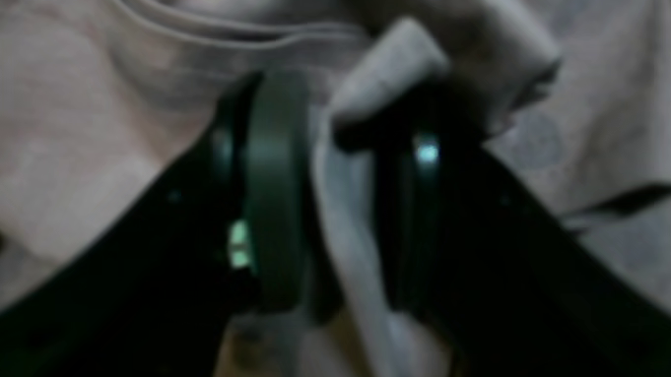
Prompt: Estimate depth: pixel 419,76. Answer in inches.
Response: approximately 3.8 inches

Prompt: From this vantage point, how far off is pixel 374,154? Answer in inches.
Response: approximately 3.9 inches

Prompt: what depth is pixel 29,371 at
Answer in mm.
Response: approximately 54 millimeters

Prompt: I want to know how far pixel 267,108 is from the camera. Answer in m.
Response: approximately 0.089 meters

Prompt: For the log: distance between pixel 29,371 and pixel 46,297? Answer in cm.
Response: approximately 1.1 centimeters

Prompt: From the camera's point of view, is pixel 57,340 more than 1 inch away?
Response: yes

